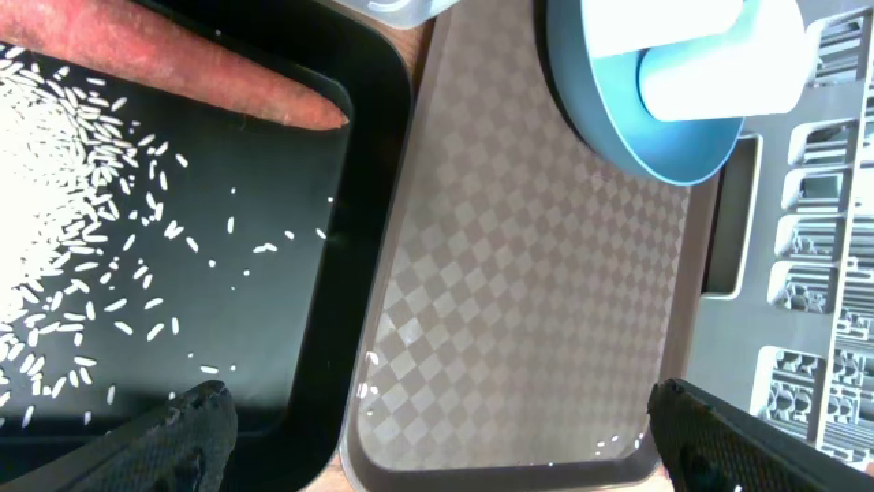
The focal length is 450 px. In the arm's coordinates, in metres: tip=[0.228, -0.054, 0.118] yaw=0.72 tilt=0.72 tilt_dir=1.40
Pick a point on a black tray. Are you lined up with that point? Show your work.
Black tray: pixel (290, 316)
Going straight down, the gripper lands at: (281, 315)
Error right in the picture ≈ 0.004 m
Error up in the picture ≈ 0.000 m
Picture right, in the arm's axes = (cos(yaw), sin(yaw)) = (cos(0.72), sin(0.72)) = (0.752, 0.659)
Picture up, in the arm's axes = (-sin(yaw), cos(yaw)) = (-0.659, 0.752)
Move = error right × picture right + error up × picture up = 0.004 × (0.752, 0.659) + 0.000 × (-0.659, 0.752) = (0.003, 0.003) m
Target = tip + move = (0.228, -0.054) + (0.003, 0.003) = (0.231, -0.051) m
Length of the move = √(0.003² + 0.003²) = 0.004 m
Lined up (within 0.02 m)? 0.004 < 0.02, so yes
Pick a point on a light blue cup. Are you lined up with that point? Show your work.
Light blue cup: pixel (678, 151)
Going straight down, the gripper lands at: (281, 315)
Error right in the picture ≈ 0.279 m
Error up in the picture ≈ 0.101 m
Picture right, in the arm's axes = (cos(yaw), sin(yaw)) = (cos(0.72), sin(0.72)) = (0.752, 0.659)
Picture up, in the arm's axes = (-sin(yaw), cos(yaw)) = (-0.659, 0.752)
Move = error right × picture right + error up × picture up = 0.279 × (0.752, 0.659) + 0.101 × (-0.659, 0.752) = (0.143, 0.260) m
Target = tip + move = (0.228, -0.054) + (0.143, 0.260) = (0.371, 0.206) m
Length of the move = √(0.143² + 0.260²) = 0.297 m
Lined up (within 0.02 m)? 0.297 ≥ 0.02, so no
